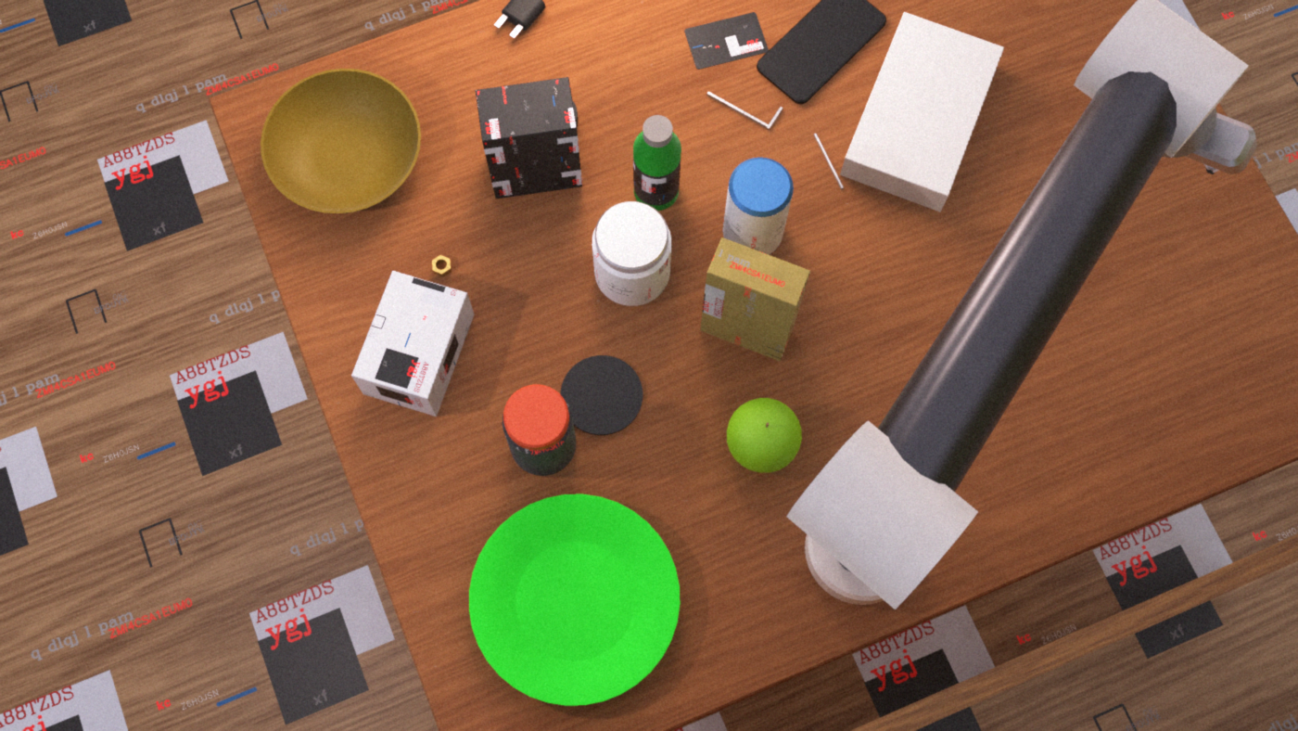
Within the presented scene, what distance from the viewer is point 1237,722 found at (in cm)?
203.6

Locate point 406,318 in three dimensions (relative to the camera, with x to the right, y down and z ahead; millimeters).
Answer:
(-248, -48, 1487)

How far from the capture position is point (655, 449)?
4.975 feet

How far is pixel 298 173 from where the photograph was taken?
1.597 meters

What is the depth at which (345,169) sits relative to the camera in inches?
63.26

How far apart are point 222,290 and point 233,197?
0.512 ft

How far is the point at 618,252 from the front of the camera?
146.8cm

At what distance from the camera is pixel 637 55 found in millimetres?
1656

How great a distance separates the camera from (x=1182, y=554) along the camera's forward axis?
2.107 meters

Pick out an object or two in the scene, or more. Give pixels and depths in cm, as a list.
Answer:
- bottle (656, 163): 149.2 cm

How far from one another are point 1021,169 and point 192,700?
1329 mm

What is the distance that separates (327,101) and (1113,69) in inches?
34.82

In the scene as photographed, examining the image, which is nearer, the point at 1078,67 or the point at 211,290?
the point at 1078,67

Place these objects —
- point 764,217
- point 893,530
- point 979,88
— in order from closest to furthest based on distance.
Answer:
point 893,530, point 764,217, point 979,88

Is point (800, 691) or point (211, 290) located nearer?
point (800, 691)

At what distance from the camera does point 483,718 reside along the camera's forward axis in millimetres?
1433

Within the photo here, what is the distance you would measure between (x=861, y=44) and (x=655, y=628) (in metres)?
0.700

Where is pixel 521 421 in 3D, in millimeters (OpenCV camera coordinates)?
(-123, 54, 1405)
